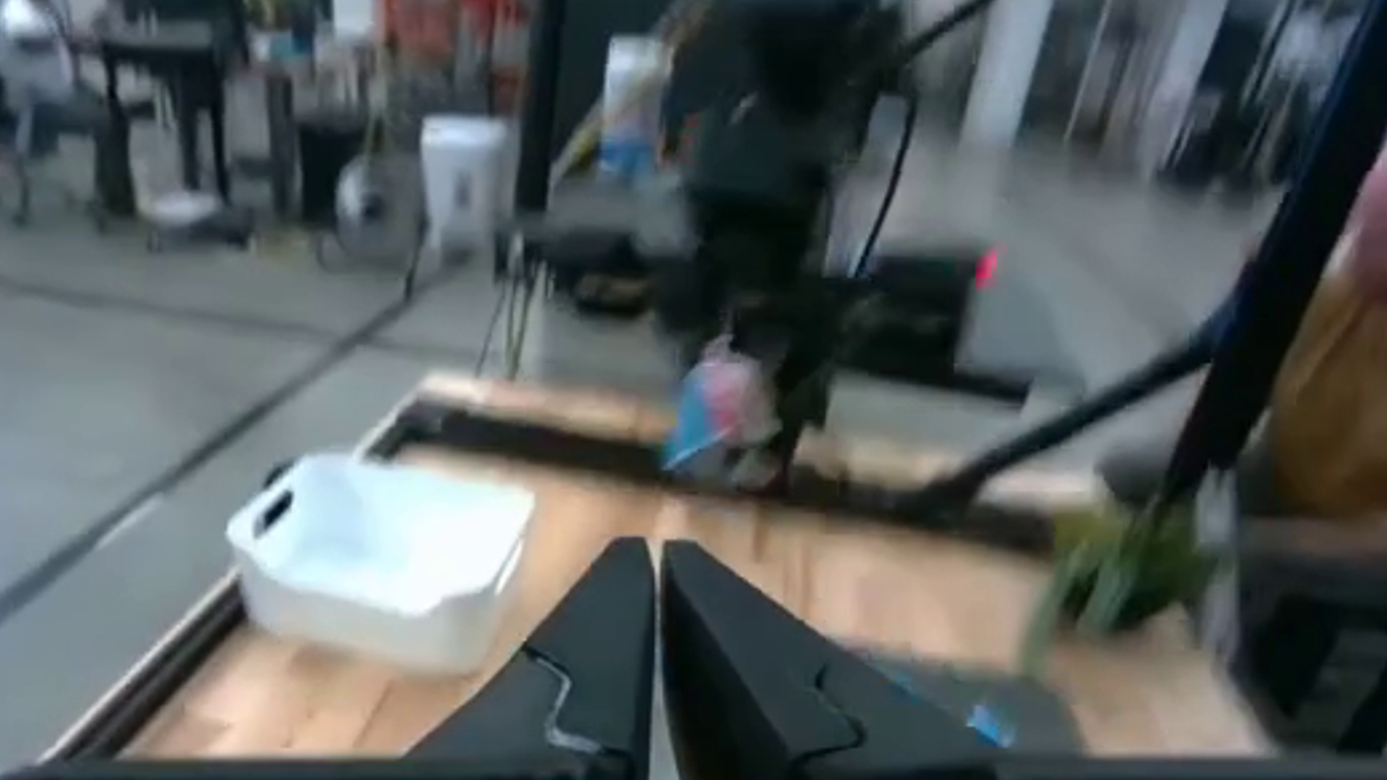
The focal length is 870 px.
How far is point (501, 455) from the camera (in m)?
1.09
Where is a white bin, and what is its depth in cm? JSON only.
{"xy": [375, 546], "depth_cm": 89.3}
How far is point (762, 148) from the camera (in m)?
0.32
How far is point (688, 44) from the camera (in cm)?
189.4
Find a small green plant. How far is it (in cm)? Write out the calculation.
Position in the image: (1137, 567)
Edges: (1076, 514), (1126, 629)
Size in pixels = √((1126 - 1076)² + (629 - 514)²) = 125 px
Physical size ≈ 11.8 cm
Distance = focal length · physical size / size in pixels = 870 · 11.8 / 125 = 82.1 cm
